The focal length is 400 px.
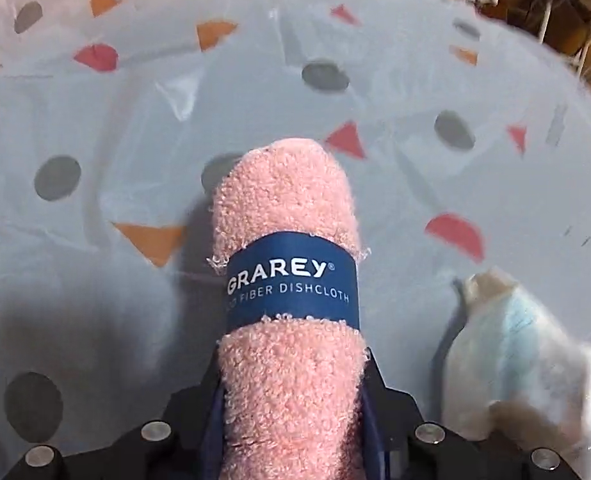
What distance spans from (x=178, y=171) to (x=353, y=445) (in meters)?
0.155

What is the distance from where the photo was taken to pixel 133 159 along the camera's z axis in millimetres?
191

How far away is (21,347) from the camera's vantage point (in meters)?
0.139

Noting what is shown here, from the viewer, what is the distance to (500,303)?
6.39 inches

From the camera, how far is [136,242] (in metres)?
0.173

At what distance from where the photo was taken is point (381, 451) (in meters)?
0.075

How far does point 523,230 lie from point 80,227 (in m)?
0.254

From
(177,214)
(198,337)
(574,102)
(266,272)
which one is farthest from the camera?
(574,102)

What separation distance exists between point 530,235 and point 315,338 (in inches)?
7.43

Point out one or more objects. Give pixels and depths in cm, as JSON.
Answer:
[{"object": "rolled pink dishcloth", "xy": [287, 324], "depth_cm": 10.5}, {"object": "patterned tablecloth", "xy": [88, 114], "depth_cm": 19.8}]

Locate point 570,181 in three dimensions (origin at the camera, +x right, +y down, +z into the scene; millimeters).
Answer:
(218, -48, 255)

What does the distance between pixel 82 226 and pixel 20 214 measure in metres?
0.039

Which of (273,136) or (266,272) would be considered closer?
(266,272)

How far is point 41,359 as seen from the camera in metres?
0.140

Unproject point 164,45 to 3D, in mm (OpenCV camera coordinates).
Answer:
(-82, -123, 217)

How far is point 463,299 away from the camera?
0.192m

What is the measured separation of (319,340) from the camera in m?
0.104

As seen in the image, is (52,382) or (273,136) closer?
(52,382)
